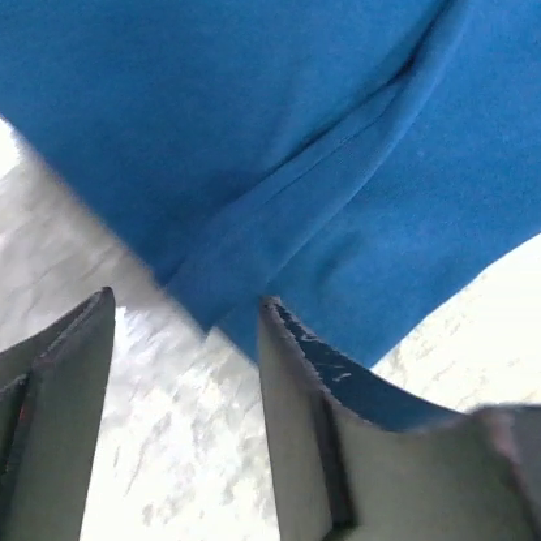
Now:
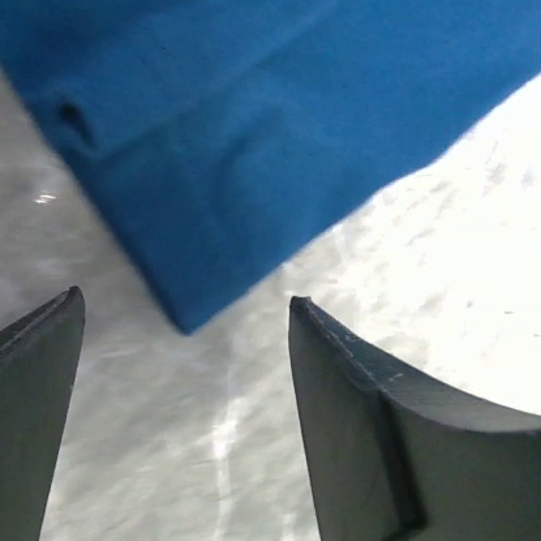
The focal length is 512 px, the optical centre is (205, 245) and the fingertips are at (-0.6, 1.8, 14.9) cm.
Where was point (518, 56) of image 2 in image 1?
out of view
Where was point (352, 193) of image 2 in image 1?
[456, 276]
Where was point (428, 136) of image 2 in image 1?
[534, 206]
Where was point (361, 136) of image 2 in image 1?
[454, 228]
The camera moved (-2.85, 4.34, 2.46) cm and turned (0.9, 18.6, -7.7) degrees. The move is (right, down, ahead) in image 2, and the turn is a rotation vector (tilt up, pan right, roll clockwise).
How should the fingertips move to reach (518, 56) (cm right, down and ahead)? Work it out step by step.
Match in image 1: out of view, so can't triangulate
Estimated depth ≈ 20.9 cm
Right of the camera ≈ 13.0 cm
Down from the camera ≈ -7.8 cm
From the fingertips = (right, down, depth) - fingertips = (13.0, -7.8, 20.9) - (-0.6, 1.8, 14.9) = (13.6, -9.6, 6.0) cm
Between the fingers? no
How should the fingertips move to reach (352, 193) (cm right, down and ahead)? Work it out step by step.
Match in image 1: (456, 276)
Lens distortion: small
With the camera's turn undone = (456, 276) rotated by (-0.9, -18.6, 7.7) degrees = (267, 301)
Shift in y = 301 - 193 = 108 px
Pixels from centre = 301 - 245 = 56 px
Depth = (focal length × move down - pixels from centre × move ahead) / shift = (512 × 4.34 - 56 × 2.46) / 108 = (2222.08 - 137.76) / 108 = 2084.32 / 108 = 19.3 cm
Right of the camera = (x - centre x) × depth / focal length = (352 - 205) × 19.3 / 512 = 5.5 cm
Down from the camera = (y - centre y) × depth / focal length = (193 - 245) × 19.3 / 512 = -2.0 cm
From the fingertips = (right, down, depth) - fingertips = (5.5, -2.0, 19.3) - (-0.6, 1.8, 14.9) = (6.1, -3.8, 4.4) cm
Between the fingers? no
